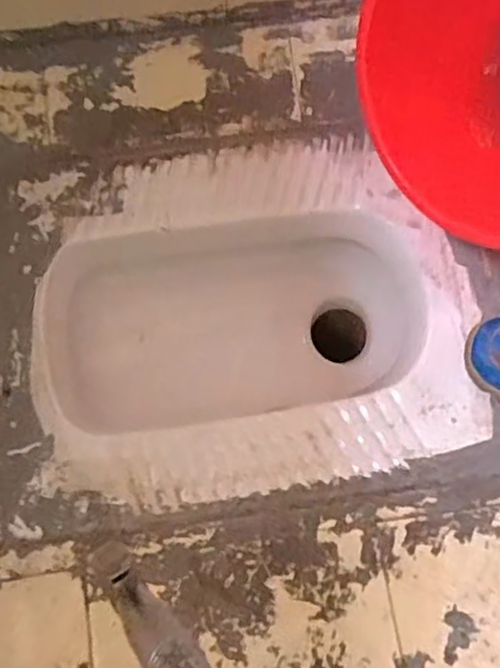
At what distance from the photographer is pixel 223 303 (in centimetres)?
85.5

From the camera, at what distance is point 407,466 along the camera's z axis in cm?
70.1

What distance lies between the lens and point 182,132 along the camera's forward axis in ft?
2.55

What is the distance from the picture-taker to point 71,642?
645 mm

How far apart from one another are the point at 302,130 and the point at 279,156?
4.6 cm

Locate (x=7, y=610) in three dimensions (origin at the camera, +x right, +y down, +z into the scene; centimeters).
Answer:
(-23.3, 26.6, 64.8)

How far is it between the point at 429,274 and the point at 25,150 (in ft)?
1.56

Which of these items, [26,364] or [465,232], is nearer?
[465,232]

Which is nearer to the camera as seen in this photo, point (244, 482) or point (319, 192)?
point (244, 482)

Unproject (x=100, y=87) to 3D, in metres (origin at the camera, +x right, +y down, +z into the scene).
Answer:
(-0.174, -0.287, 0.782)

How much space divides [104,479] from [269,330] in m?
0.31

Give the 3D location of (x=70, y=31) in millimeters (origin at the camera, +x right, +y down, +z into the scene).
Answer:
(-207, -349, 776)

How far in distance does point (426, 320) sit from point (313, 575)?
294 millimetres

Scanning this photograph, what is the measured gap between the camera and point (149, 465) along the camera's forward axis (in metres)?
0.69

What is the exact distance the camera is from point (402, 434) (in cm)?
71.1

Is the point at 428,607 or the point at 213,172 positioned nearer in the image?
the point at 428,607

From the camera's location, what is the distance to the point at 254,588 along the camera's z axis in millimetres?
662

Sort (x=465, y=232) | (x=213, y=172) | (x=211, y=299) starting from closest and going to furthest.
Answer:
1. (x=465, y=232)
2. (x=213, y=172)
3. (x=211, y=299)

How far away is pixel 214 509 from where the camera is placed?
2.246 ft

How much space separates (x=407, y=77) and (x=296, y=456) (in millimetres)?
409

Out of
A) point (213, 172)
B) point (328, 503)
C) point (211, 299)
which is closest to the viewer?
point (328, 503)

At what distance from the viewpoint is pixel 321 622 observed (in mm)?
654

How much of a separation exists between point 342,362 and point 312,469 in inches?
9.43
